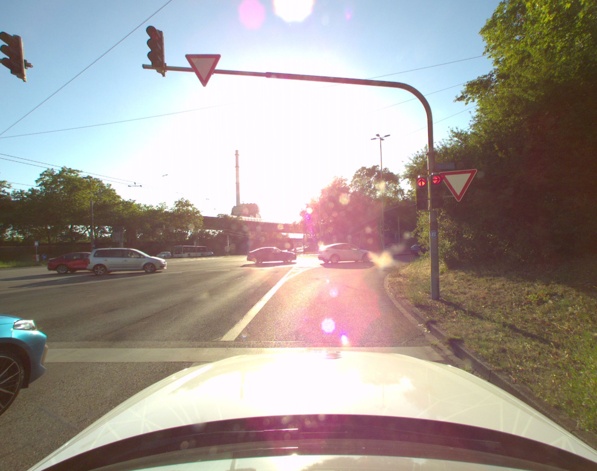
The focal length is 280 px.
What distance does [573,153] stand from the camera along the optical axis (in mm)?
6026

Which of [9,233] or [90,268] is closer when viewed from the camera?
[90,268]

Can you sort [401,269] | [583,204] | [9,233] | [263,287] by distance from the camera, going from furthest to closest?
[9,233], [401,269], [263,287], [583,204]

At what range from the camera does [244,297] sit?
8.50 metres

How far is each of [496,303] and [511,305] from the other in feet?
1.04

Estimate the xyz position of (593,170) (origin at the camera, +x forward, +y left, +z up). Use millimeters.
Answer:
(6361, -7080, 1533)

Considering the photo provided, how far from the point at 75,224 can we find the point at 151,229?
18243 millimetres

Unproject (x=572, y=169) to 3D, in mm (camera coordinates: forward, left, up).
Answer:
(6166, -6346, 1493)

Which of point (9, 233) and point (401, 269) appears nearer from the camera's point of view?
point (401, 269)

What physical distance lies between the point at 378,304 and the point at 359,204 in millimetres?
68228

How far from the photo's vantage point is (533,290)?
555cm

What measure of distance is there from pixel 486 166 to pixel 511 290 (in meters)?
3.40

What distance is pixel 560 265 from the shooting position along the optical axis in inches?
242

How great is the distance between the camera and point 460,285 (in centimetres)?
768

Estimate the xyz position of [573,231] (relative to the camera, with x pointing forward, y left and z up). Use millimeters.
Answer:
(5926, -6148, 82)

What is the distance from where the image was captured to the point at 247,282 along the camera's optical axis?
12.1 m

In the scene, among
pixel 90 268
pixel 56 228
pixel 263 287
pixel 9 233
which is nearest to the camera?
pixel 263 287

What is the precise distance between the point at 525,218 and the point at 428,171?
3.40 meters

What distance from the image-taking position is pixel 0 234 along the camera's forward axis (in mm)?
53887

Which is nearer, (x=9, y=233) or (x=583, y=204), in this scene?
(x=583, y=204)

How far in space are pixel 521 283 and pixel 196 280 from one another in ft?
40.9

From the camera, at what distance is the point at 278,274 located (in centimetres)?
1501

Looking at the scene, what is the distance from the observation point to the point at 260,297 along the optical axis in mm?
8553
